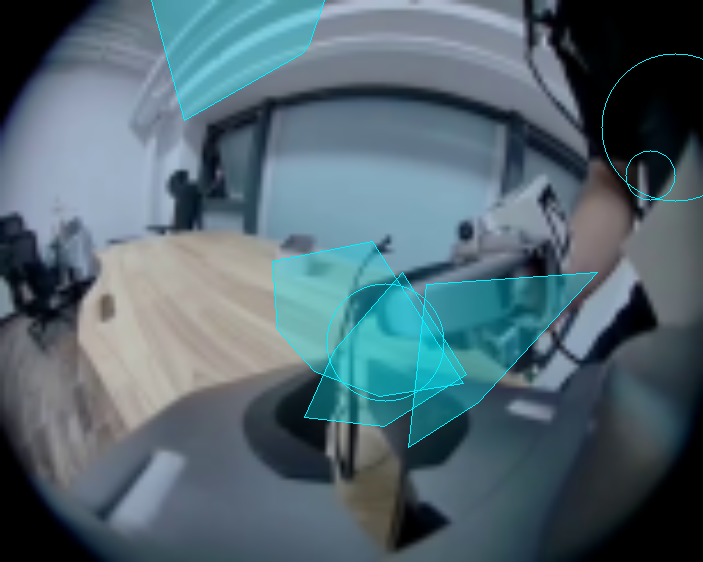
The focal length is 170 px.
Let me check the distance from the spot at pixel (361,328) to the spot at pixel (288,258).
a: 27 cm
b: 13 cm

a

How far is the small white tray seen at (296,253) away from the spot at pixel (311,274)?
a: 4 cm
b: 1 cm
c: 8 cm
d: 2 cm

c

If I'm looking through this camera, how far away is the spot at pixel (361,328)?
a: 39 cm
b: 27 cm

b

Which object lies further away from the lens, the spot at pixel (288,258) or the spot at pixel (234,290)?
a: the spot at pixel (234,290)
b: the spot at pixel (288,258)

b

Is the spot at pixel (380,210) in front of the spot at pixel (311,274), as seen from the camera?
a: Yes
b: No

b

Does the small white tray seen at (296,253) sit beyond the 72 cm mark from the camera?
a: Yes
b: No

b

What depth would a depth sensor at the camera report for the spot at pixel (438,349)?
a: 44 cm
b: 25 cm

b

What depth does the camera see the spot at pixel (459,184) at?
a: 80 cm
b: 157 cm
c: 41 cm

a

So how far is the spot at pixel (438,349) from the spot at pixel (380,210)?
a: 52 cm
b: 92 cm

b

